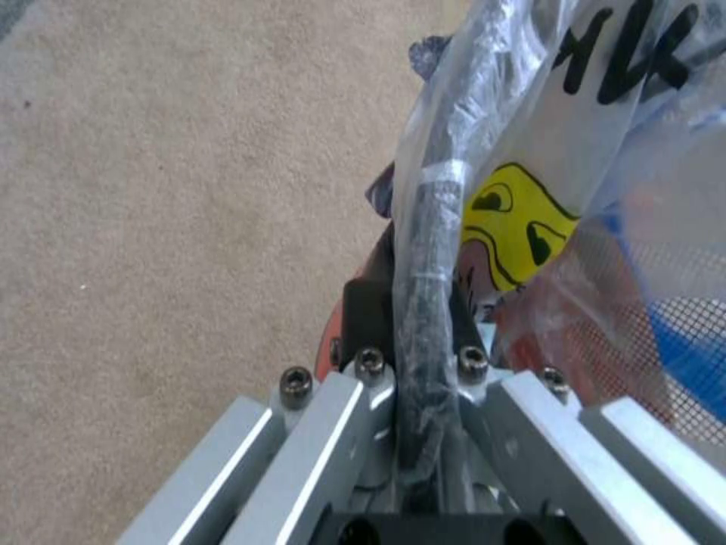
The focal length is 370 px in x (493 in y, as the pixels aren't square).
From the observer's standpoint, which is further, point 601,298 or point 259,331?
point 259,331

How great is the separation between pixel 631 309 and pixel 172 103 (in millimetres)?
525

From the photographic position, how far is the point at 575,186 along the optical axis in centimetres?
16.6

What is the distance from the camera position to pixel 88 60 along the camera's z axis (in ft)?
1.567

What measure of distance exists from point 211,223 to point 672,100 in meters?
0.433

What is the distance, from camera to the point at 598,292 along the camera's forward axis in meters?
0.221

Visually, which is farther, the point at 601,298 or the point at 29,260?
the point at 29,260

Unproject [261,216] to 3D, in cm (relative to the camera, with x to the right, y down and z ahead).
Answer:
(-12.9, -5.4, 47.3)

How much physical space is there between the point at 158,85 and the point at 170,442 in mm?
347

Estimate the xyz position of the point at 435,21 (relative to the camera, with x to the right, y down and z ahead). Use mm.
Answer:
(137, -352, 688)

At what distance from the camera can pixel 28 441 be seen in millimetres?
336

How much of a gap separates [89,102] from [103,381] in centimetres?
27.0

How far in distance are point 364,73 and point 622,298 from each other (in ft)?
1.595

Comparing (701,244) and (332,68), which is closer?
(701,244)

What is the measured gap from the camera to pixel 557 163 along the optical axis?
6.41 inches

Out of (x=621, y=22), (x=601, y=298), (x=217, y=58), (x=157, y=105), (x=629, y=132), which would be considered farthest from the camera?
(x=217, y=58)

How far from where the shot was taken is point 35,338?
14.26 inches

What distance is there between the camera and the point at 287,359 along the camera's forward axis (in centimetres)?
42.7

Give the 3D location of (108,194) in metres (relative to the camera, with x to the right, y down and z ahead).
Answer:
(-0.295, -0.068, 0.426)

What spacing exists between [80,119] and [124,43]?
112 millimetres

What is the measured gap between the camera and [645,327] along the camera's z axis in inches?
8.18

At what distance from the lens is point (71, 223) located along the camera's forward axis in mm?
404

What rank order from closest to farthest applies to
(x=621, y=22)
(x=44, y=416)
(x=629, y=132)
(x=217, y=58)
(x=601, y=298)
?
(x=621, y=22) → (x=629, y=132) → (x=601, y=298) → (x=44, y=416) → (x=217, y=58)
